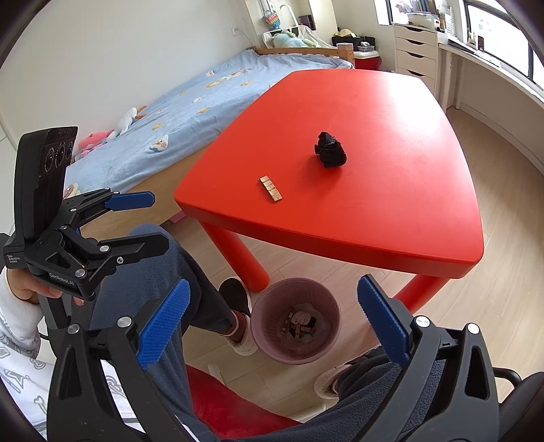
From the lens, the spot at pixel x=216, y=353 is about 0.599m away.
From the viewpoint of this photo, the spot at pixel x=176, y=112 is 0.956m away.
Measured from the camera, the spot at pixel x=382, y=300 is 0.083m away.
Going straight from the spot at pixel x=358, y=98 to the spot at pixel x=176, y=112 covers 0.954m.
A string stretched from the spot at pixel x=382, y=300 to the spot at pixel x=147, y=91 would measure 1.945m.
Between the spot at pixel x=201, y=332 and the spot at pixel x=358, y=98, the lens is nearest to the spot at pixel x=358, y=98.
